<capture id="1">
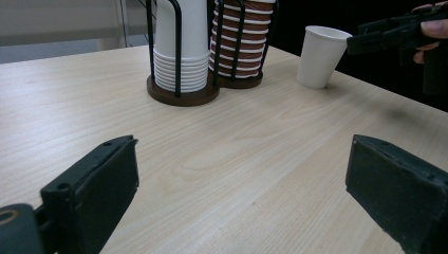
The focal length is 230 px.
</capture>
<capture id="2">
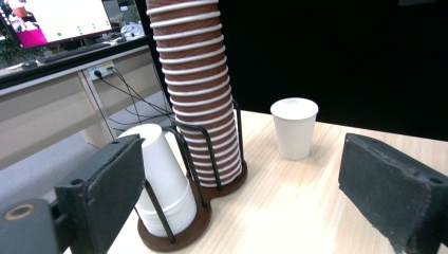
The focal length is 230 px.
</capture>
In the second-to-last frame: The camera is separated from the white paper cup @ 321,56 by 366 mm.
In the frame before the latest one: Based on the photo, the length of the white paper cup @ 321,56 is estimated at 106 mm.
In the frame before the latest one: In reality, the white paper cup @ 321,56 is 60 mm wide.
